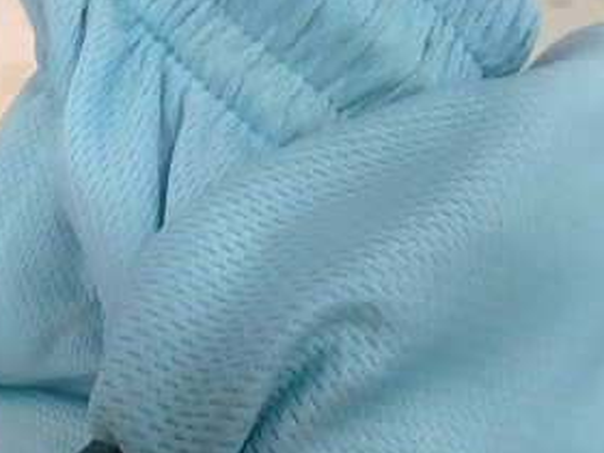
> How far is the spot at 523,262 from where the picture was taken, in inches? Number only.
4.3
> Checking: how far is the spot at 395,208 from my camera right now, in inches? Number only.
4.0
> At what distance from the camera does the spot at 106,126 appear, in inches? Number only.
4.7
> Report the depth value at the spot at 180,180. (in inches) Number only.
4.6
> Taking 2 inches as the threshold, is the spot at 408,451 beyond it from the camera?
yes
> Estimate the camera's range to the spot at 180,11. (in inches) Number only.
4.9
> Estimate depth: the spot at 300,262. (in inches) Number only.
3.8
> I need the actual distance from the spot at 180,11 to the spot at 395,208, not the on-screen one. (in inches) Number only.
1.9
